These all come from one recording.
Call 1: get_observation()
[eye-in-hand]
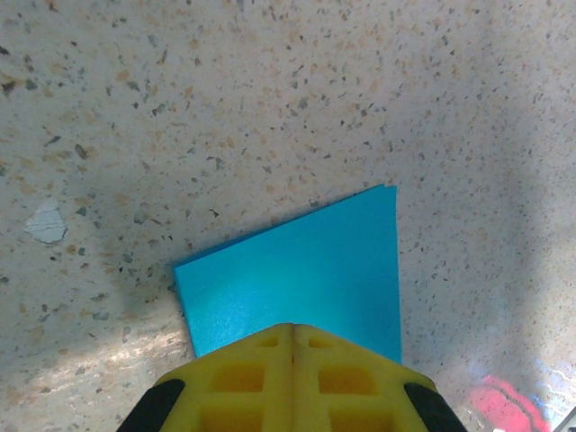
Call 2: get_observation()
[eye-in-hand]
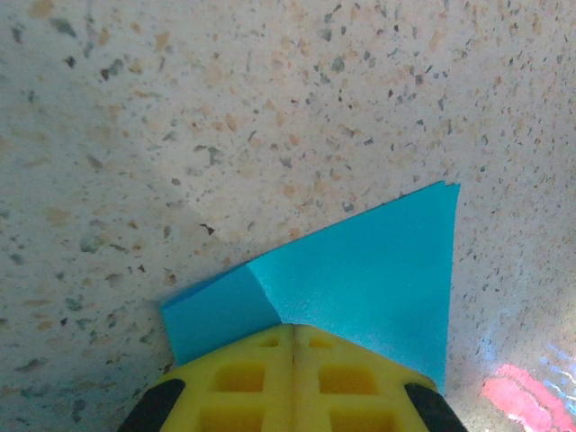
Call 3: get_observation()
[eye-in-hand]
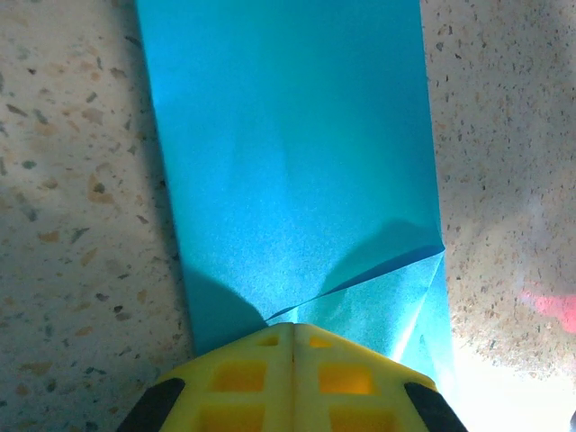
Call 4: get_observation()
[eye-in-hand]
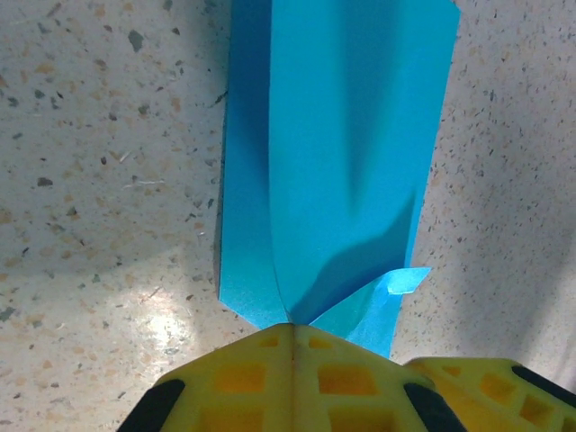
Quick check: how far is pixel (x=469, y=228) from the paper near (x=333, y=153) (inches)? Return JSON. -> {"answer_in": 4.4}
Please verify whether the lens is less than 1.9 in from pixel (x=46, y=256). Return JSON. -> {"answer": false}
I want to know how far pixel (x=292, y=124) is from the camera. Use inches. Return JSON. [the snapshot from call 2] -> {"answer_in": 3.1}
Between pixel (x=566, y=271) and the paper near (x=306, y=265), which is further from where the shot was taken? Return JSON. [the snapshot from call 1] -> {"answer": "pixel (x=566, y=271)"}
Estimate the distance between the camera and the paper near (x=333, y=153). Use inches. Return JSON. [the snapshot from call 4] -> {"answer_in": 4.9}
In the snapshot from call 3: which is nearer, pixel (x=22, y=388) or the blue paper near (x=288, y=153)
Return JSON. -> {"answer": "pixel (x=22, y=388)"}
